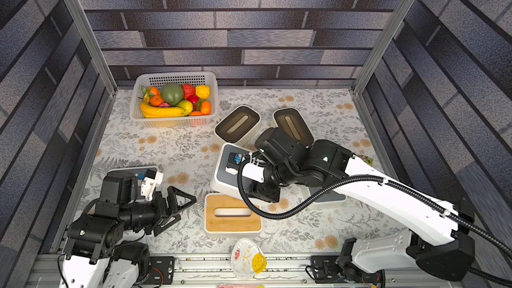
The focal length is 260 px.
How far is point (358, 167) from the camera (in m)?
0.455
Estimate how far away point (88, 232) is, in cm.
46.4
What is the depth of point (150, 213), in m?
0.583
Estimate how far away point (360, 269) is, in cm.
62.8
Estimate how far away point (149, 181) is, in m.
0.657
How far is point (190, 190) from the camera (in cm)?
91.6
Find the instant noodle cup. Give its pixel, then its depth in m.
(248, 261), 0.691 m
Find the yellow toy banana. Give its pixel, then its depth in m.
(148, 111), 1.020 m
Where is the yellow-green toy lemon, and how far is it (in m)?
(186, 104), 1.061 m
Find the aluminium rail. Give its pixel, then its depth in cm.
(281, 265), 78.1 cm
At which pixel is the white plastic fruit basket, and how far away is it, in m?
(160, 98), 1.100 m
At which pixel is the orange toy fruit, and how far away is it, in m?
(205, 107), 1.085 m
